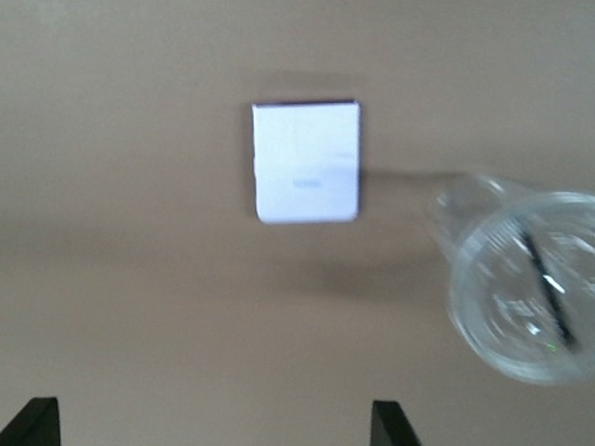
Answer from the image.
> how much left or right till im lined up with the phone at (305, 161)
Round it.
5cm to the right
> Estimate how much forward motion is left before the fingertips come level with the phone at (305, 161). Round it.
24cm
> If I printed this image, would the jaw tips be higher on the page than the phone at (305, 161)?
No
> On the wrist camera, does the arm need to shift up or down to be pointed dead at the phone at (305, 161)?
Up
